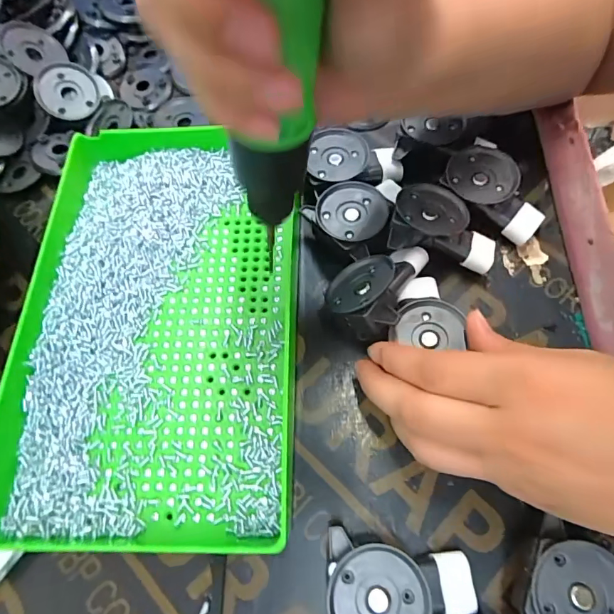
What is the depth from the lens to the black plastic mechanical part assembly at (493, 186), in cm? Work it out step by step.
Opposite edges: (453, 153), (539, 228)
True span across the view ≈ 7.2 cm
Apparent span = √((539 - 453)² + (228 - 153)²) = 114 px
Focal length ≈ 420 px
Depth = focal length × true span / apparent span = 420 × 7.2 / 114 = 26.5 cm
